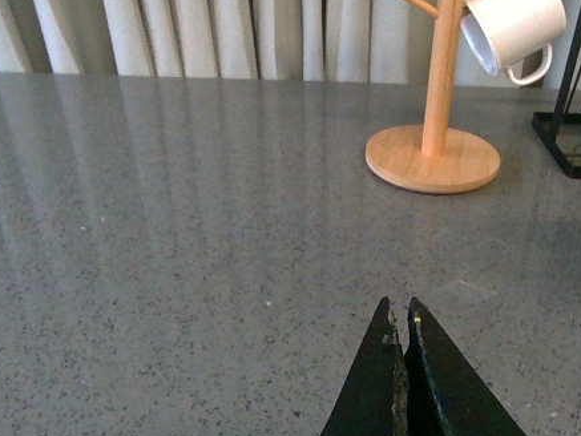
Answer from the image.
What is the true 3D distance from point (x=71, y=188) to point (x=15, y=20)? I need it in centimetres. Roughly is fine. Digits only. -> 39
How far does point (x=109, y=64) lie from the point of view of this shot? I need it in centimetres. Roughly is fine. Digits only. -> 77
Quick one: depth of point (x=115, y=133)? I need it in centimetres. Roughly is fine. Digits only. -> 59
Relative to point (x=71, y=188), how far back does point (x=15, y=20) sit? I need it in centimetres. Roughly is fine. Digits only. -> 26
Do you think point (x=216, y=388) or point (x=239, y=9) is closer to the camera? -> point (x=216, y=388)
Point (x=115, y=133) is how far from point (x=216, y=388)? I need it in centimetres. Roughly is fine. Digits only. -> 38
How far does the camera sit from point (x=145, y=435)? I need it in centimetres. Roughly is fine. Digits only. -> 27
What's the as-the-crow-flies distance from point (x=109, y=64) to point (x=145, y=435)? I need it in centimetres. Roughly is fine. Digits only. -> 63
